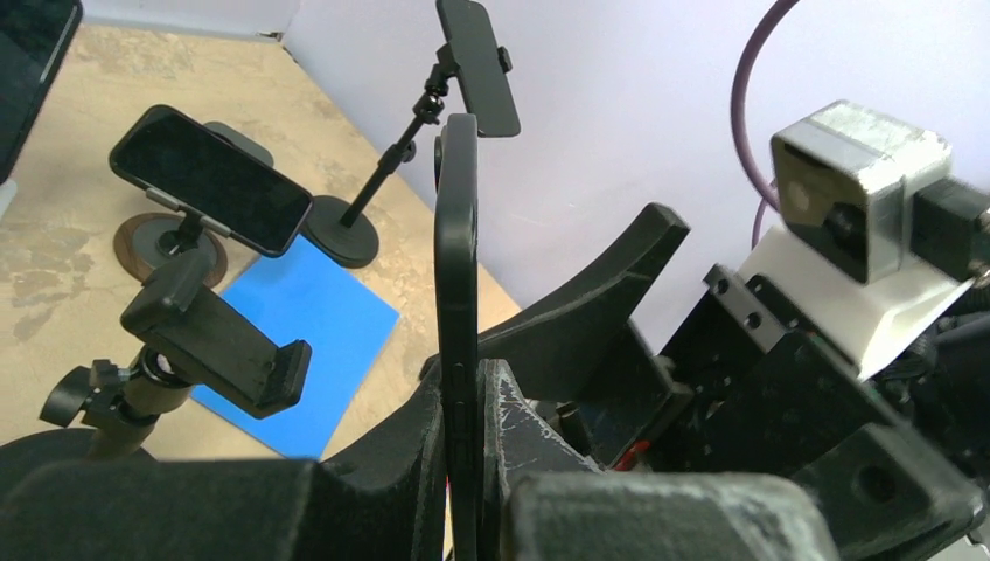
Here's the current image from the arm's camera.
Which is nearer to the camera, would you say: the white stand located at x=875, y=316 or the black phone located at x=173, y=158? Answer in JSON.
Answer:
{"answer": "white stand"}
I'd like to know the width of the black phone located at x=173, y=158. In millimeters, please. Answer in JSON.
Answer:
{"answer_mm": 70}
Camera-to-blue rectangular sheet located at x=297, y=295 range? In millimeters, please. Answer in JSON.
Answer:
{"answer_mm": 531}
